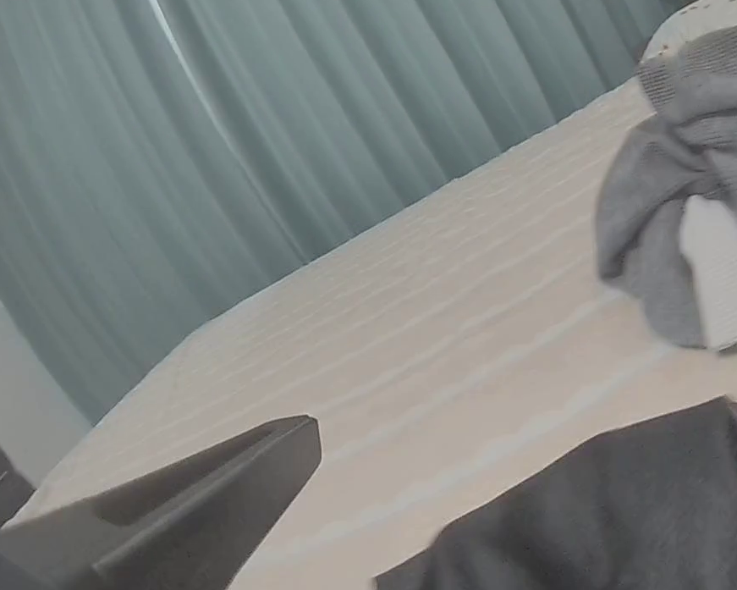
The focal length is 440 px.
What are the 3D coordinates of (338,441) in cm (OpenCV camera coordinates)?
(-2.5, 11.2, 34.7)

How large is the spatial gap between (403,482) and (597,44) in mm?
1417

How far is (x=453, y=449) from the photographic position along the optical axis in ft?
0.84

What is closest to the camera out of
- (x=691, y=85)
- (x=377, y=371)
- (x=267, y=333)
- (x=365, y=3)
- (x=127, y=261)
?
(x=691, y=85)

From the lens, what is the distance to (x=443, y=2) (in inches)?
44.94

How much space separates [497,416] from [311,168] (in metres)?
1.32

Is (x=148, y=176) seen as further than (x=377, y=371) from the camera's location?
Yes

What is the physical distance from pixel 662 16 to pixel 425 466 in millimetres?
1587

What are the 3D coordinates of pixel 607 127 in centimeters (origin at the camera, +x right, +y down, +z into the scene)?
(40.0, -28.1, 63.3)

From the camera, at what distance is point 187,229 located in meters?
1.65

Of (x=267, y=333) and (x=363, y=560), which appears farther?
(x=267, y=333)

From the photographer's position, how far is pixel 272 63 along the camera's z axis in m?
1.33

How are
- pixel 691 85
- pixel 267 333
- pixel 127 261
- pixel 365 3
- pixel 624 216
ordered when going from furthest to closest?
1. pixel 127 261
2. pixel 365 3
3. pixel 267 333
4. pixel 624 216
5. pixel 691 85

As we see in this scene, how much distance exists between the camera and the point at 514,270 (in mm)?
404

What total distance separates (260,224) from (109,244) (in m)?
0.71

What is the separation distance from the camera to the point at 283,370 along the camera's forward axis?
57.7 centimetres

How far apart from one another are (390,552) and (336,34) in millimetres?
1396

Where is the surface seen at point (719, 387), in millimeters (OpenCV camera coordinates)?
(152, 50, 157)

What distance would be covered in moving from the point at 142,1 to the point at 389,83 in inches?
38.10

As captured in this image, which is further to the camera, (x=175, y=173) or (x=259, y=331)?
(x=175, y=173)

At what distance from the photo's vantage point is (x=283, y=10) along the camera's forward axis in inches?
49.33

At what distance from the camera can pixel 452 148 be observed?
1.33m

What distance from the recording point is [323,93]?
1.34 m
